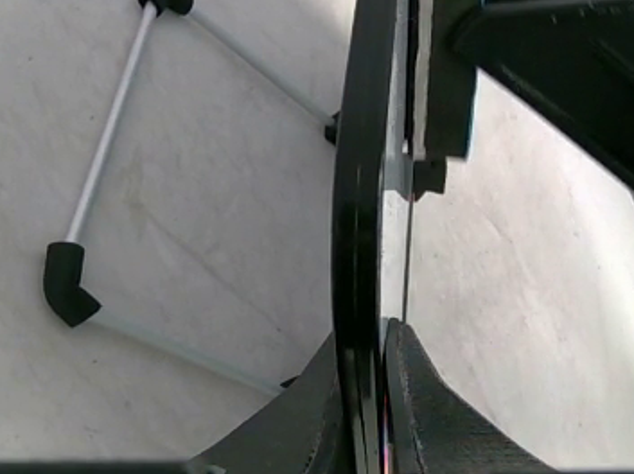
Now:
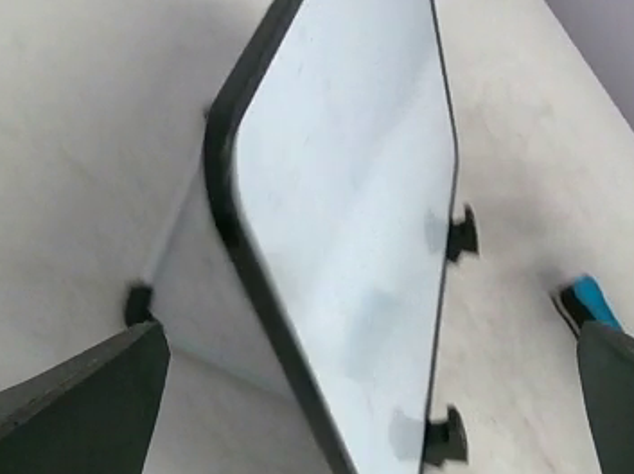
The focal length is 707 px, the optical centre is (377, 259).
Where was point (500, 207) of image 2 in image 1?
hidden
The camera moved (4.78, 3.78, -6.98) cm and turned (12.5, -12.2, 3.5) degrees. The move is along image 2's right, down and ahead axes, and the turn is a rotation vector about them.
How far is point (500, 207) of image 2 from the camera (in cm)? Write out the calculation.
Same point in image 1: hidden, so can't triangulate
Depth ≈ 53.4 cm
